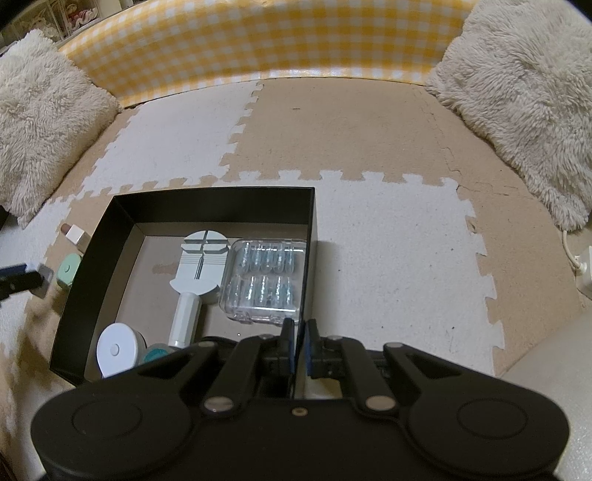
Query: what is distance of the spot at (x=481, y=137) to the camera
Result: ~330 mm.
Query: Estimate the camera's range to the spot at (x=74, y=183).
Result: ~366 mm.
Query: What distance is the spot at (x=324, y=46) from the camera at?
Result: ~387 mm.
Query: Distance from camera: which is greater, the spot at (x=73, y=161) or the spot at (x=384, y=162)?
Result: The spot at (x=73, y=161).
Query: What distance is the spot at (x=474, y=89) from the camera at?
Result: ~289 mm.
Query: Camera-to-spot at (x=456, y=305) range?
Result: ~212 mm.
